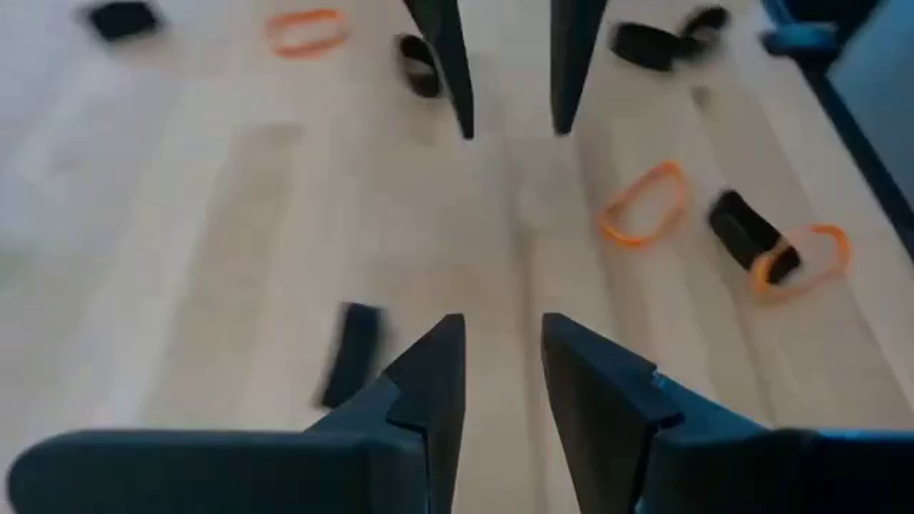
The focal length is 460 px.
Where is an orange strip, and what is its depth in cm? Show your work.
Position in the image: (667, 170)
Edge pixels: (630, 187), (667, 231)
Size in pixels = √((667 - 630)² + (231 - 187)²) = 57 px
Real size ≈ 3.6 cm
Distance = focal length × real size / size in pixels = 460 × 3.6 / 57 = 29.1 cm
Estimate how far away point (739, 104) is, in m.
0.333
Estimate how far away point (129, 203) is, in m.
0.287
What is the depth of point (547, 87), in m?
0.341
